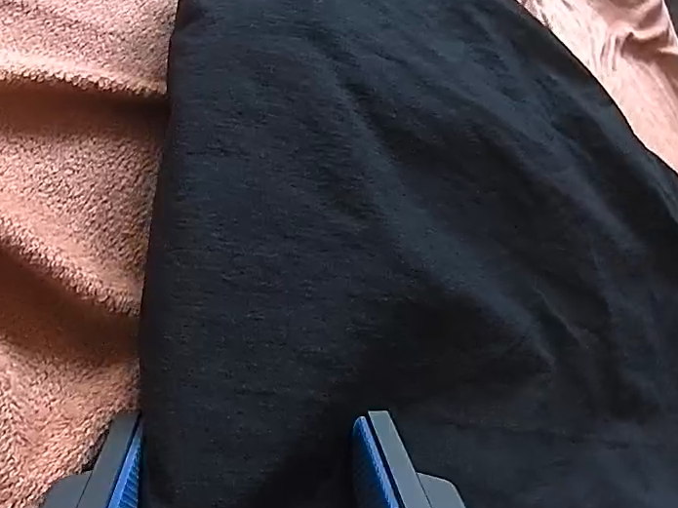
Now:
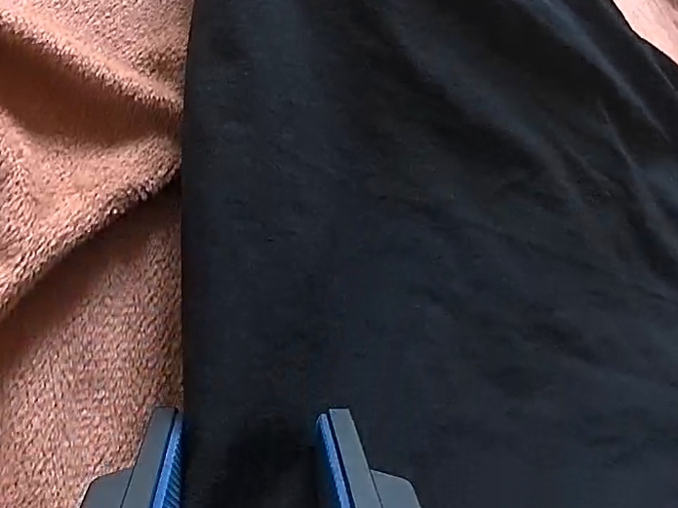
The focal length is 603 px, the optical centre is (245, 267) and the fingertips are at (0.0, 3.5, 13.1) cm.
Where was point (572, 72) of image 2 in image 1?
[554, 213]
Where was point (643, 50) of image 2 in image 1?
[645, 165]
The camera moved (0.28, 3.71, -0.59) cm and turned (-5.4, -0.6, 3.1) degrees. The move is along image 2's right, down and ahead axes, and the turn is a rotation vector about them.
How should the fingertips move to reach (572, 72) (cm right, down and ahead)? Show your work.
Match in image 1: (554, 213)
Lens distortion: too large to triangulate
Estimated depth ≈ 17.4 cm
Right of the camera ≈ 11.0 cm
Down from the camera ≈ -6.6 cm
From the fingertips = (right, down, depth) - fingertips = (11.0, -6.6, 17.4) - (0.0, 3.5, 13.1) = (11.0, -10.1, 4.3) cm
Would closing now pinch that exact spot? no
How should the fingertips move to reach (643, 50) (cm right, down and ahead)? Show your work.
Match in image 1: (645, 165)
Lens distortion: too large to triangulate
Estimated depth ≈ 20.3 cm
Right of the camera ≈ 16.9 cm
Down from the camera ≈ -9.3 cm
From the fingertips = (right, down, depth) - fingertips = (16.9, -9.3, 20.3) - (0.0, 3.5, 13.1) = (16.9, -12.8, 7.2) cm
Would closing now pinch that exact spot? no
